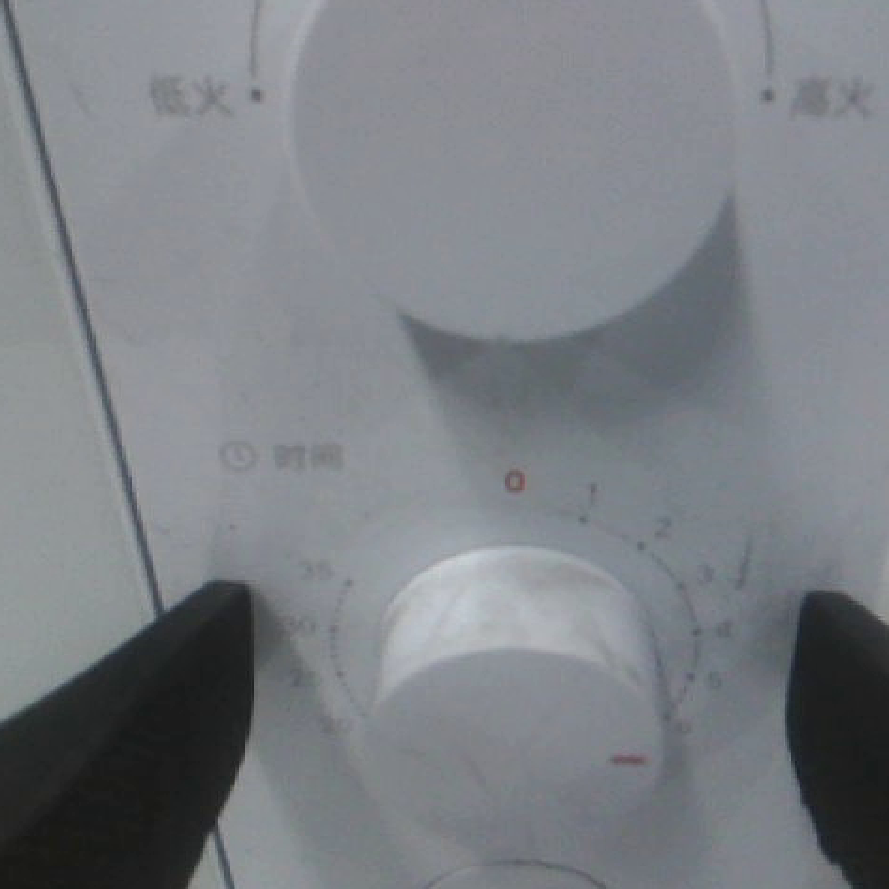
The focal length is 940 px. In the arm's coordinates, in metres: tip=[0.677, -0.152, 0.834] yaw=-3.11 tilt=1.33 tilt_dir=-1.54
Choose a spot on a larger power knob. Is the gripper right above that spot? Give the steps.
Larger power knob: at (511, 153)
Where the gripper would land: (533, 655)
Offset right in the picture: about -0.004 m
Offset up in the picture: about -0.006 m, ignoring height (the point only appears above the landing spot because of the viewpoint)
Picture right, in the arm's axes = (cos(yaw), sin(yaw)) = (cos(-3.11), sin(-3.11)) = (-1.000, -0.032)
Picture up, in the arm's axes = (-sin(yaw), cos(yaw)) = (0.032, -1.000)
Move = offset right * picture right + offset up * picture up = -0.004 * (-1.000, -0.032) + (-0.006) * (0.032, -1.000) = (0.004, 0.006) m
New position = tip + move = (0.677, -0.152) + (0.004, 0.006) = (0.681, -0.146) m
Distance to move = sqrt(0.004^2 + 0.006^2) = 0.007 m
Lined up (within 0.02 m)? 0.007 < 0.02, so yes
